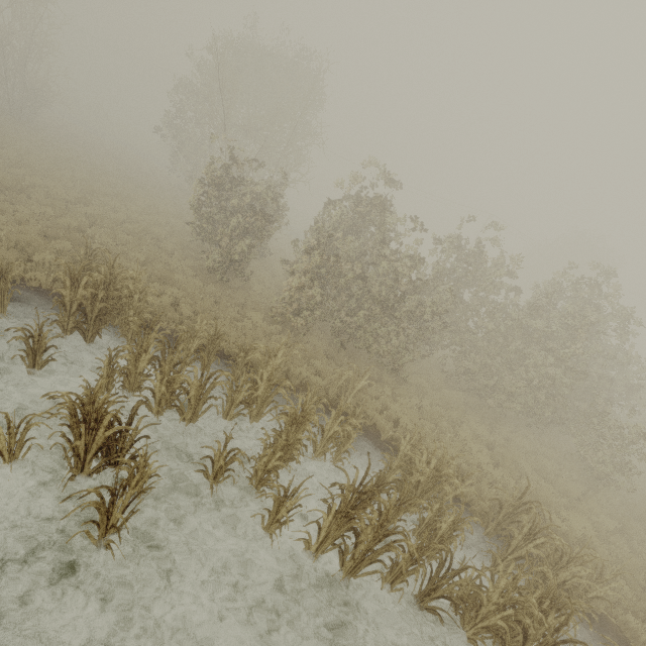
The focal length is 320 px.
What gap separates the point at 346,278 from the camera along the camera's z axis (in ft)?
36.7

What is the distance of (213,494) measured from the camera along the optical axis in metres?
5.93

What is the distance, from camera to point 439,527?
20.0ft

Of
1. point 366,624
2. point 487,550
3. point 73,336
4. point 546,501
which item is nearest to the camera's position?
point 366,624

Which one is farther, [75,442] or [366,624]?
[366,624]

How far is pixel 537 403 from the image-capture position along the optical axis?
43.1ft

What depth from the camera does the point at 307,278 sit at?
11094mm

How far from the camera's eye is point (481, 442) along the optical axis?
11.7 metres

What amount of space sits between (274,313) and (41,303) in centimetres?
639

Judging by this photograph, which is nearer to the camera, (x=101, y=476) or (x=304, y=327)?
(x=101, y=476)

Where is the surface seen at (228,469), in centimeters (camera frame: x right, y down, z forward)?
(-165, 256, 564)

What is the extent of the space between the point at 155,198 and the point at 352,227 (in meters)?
15.4

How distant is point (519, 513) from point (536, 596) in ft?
7.40

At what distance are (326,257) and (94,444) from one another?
8787 millimetres

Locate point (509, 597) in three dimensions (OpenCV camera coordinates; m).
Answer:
(2.85, 4.19, 4.94)

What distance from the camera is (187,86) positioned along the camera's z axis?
24.8 metres

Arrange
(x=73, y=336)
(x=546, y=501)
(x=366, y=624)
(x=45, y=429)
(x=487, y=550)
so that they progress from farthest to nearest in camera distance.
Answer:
(x=546, y=501)
(x=73, y=336)
(x=487, y=550)
(x=45, y=429)
(x=366, y=624)

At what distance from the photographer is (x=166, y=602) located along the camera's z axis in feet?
14.5

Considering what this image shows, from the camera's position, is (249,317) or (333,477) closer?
(333,477)

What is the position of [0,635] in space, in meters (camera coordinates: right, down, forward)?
(-3.60, 3.49, 3.61)

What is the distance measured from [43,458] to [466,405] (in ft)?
45.5

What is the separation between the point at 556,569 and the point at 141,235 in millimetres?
17139

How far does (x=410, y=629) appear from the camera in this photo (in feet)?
17.6
